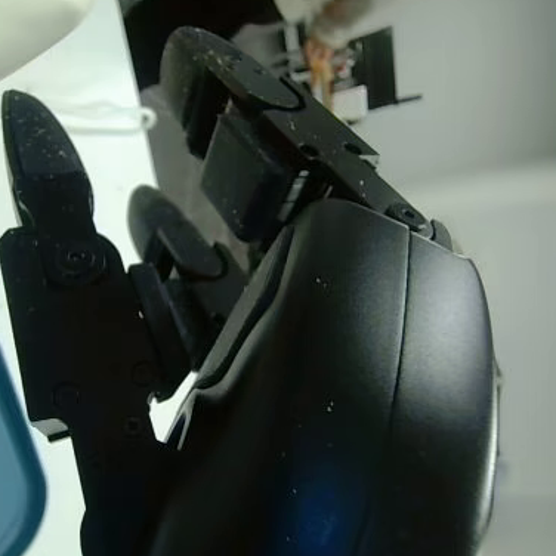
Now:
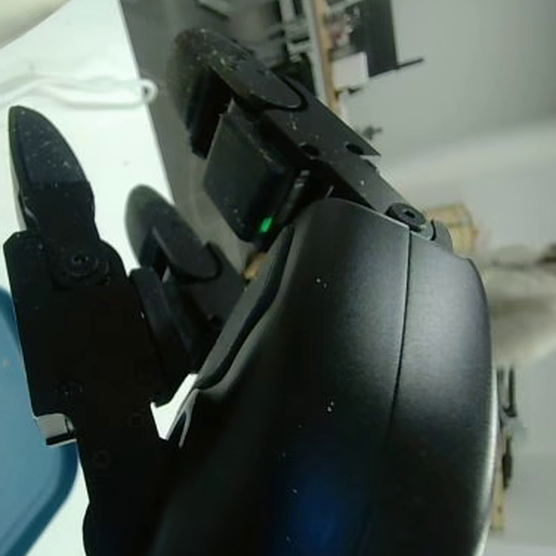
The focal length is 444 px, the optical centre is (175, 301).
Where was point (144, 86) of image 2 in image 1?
[143, 114]
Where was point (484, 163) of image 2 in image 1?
[478, 200]
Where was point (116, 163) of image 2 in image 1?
[110, 188]
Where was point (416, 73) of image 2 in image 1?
[415, 108]
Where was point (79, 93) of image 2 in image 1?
[75, 118]
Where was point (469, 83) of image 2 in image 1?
[466, 122]
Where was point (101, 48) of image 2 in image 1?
[101, 73]
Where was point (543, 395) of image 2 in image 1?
[529, 433]
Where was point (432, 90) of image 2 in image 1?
[430, 127]
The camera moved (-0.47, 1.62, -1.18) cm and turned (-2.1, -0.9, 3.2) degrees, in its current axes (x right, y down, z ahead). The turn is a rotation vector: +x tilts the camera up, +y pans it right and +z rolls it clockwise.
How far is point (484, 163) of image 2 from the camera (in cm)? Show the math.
In image 1: (478, 200)
Lens distortion: small
Without the rotation = (478, 200) rotated by (2.1, 0.9, -3.2) degrees = (485, 164)
Disparity in x = 485 - 484 = 1 px, too small to triangulate
Estimated depth ~ 298.6 cm
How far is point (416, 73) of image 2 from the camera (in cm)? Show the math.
In image 1: (415, 108)
Lens distortion: small
Without the rotation = (415, 108) rotated by (2.1, 0.9, -3.2) degrees = (416, 73)
Disparity in x = 416 - 416 = 0 px, too small to triangulate
Estimated depth ~ 328.0 cm
